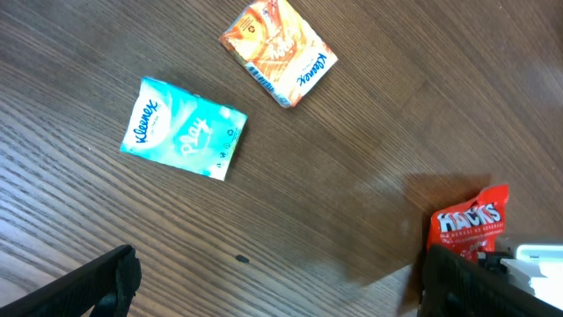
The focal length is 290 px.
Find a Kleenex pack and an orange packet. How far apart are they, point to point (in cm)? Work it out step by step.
Kleenex pack: pixel (183, 129), depth ≈ 19.1 cm
Orange packet: pixel (277, 51), depth ≈ 20.4 cm
Difference across the image ≈ 8.5 cm
Depth difference = 20.4 − 19.1 = 1.3 cm
Straight-line distance = √(difference across the image² + depth difference²) = √(8.5² + 1.3²) = 8.6 cm
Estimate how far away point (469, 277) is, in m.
0.073
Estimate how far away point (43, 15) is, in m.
0.183
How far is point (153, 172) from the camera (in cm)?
22.0
